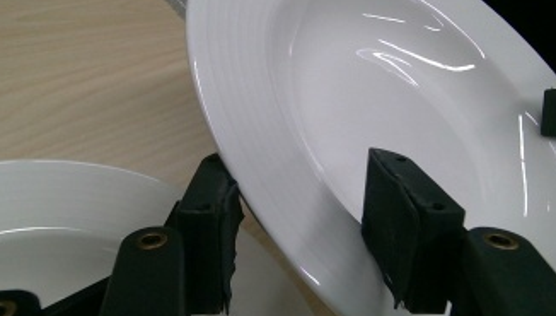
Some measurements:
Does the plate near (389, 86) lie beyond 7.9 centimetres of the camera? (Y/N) Y
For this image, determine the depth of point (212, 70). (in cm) 10 centimetres
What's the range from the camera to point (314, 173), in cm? 10 centimetres
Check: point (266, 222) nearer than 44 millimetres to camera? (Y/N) N
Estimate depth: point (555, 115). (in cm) 18 centimetres
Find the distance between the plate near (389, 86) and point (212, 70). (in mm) 122 millimetres
